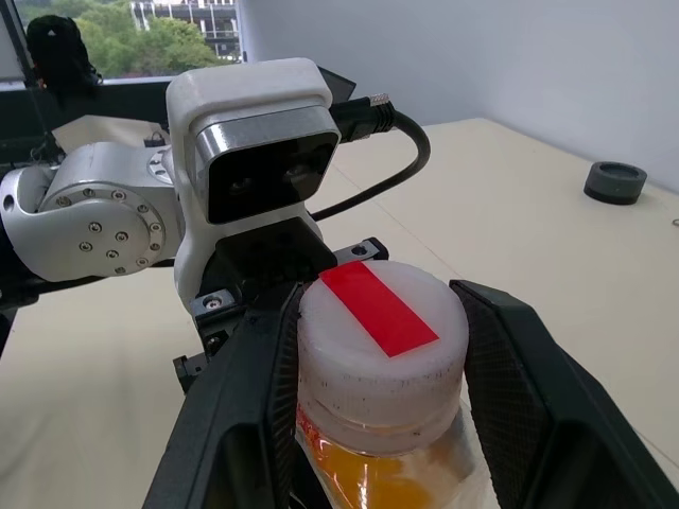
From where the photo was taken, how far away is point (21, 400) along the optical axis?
0.935 feet

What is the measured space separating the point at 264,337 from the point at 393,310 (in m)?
0.030

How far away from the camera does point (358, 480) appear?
0.300 feet

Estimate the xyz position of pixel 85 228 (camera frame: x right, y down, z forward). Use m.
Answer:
(-0.108, -0.012, 0.181)

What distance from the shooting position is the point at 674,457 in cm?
24.6

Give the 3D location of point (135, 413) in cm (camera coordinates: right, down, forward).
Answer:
(-13.0, 10.5, 27.5)

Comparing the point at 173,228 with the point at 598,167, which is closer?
the point at 173,228

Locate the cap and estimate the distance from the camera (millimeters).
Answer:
(382, 334), 84 millimeters

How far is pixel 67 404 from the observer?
282 mm

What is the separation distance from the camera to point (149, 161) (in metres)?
0.199

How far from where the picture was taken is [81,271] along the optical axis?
0.193 meters

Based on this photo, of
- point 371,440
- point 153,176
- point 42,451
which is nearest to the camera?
point 371,440

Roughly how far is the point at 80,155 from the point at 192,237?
0.088 metres

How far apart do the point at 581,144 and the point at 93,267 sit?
2.396ft

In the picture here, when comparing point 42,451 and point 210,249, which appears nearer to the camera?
point 210,249

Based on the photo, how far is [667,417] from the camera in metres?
0.269

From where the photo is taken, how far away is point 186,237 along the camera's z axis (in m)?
0.156
